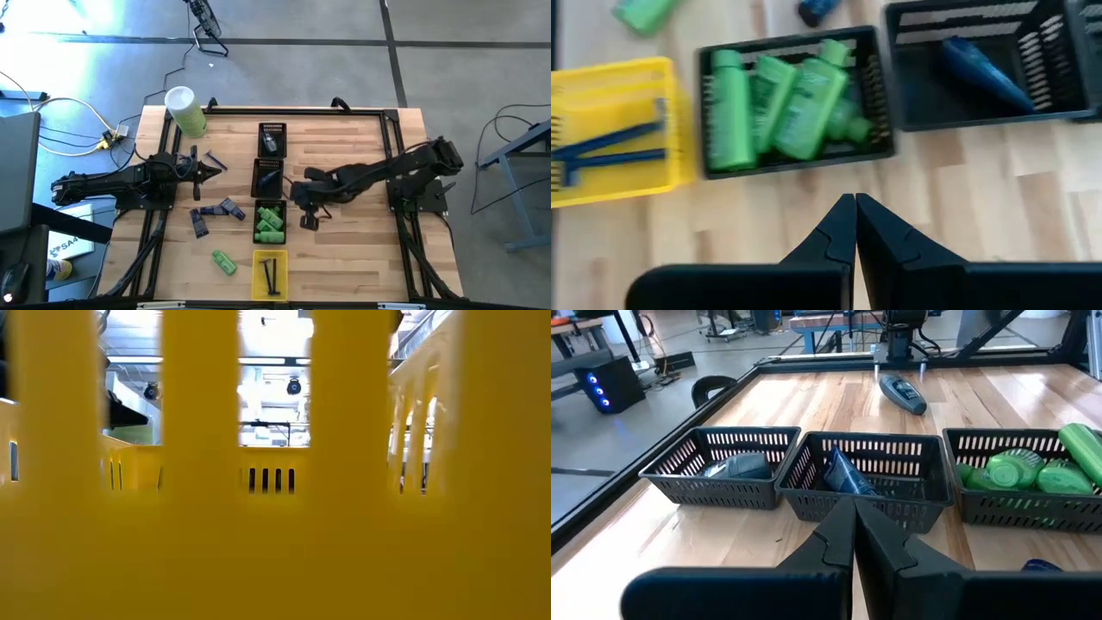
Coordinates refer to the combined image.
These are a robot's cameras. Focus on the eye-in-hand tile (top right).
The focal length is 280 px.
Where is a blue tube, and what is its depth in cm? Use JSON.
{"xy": [986, 71], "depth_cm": 23.9}
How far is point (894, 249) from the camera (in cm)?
6.3
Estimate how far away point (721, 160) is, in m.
0.206
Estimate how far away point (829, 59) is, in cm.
21.6
